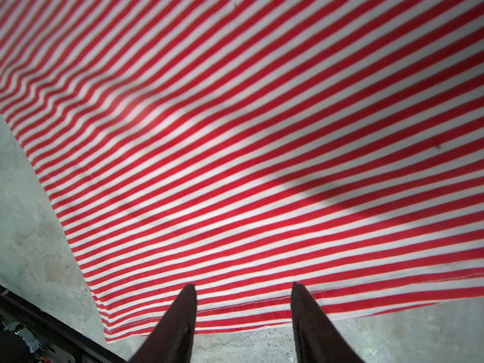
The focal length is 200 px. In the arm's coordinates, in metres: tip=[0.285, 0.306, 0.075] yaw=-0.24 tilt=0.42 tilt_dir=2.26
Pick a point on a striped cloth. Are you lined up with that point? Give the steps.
Striped cloth: pixel (257, 145)
Spot straight below the gripper: (268, 233)
Error right in the picture ~ -0.008 m
Error up in the picture ~ 0.060 m
Picture right, in the arm's axes = (cos(yaw), sin(yaw)) = (cos(-0.24), sin(-0.24)) = (0.971, -0.238)
Picture up, in the arm's axes = (-sin(yaw), cos(yaw)) = (0.238, 0.971)
Move = error right * picture right + error up * picture up = -0.008 * (0.971, -0.238) + 0.060 * (0.238, 0.971) = (0.007, 0.060) m
Target = tip + move = (0.285, 0.306) + (0.007, 0.060) = (0.292, 0.366) m
Length of the move = sqrt(0.007**2 + 0.060**2) = 0.060 m
Lined up (within 0.02 m)? 0.060 >= 0.02, so no
